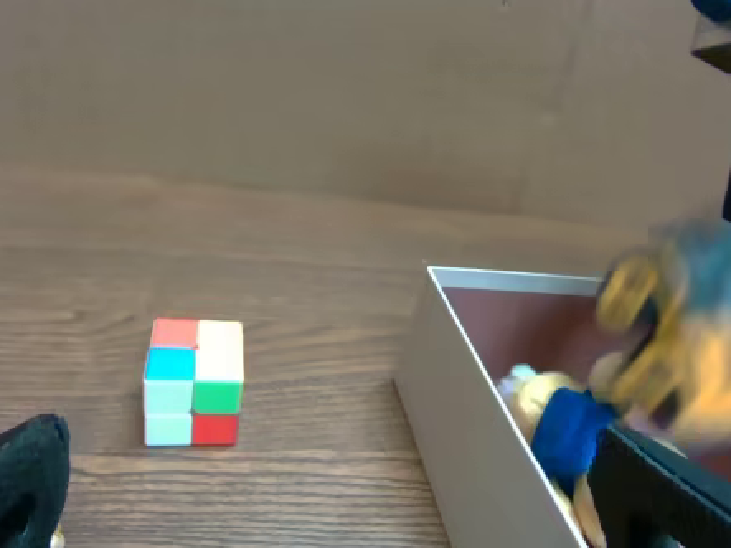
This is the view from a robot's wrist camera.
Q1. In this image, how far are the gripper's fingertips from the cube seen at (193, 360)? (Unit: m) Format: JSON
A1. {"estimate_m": 0.200}

